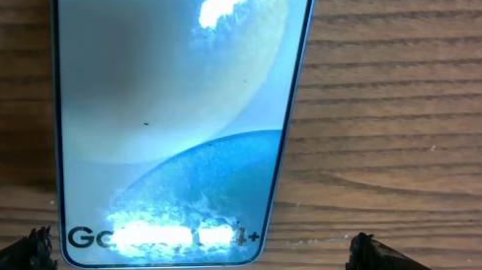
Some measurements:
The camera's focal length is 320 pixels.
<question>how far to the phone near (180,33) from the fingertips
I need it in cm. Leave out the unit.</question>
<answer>6.5</answer>
